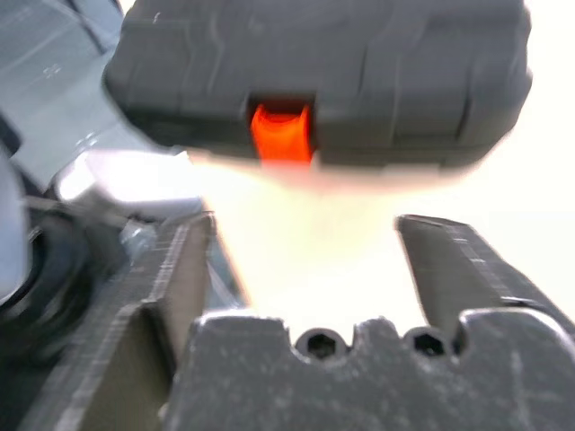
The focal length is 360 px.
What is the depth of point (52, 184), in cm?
41.8
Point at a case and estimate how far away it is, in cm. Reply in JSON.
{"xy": [315, 53], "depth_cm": 18.4}
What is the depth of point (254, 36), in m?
0.20
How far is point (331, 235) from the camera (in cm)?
21.3
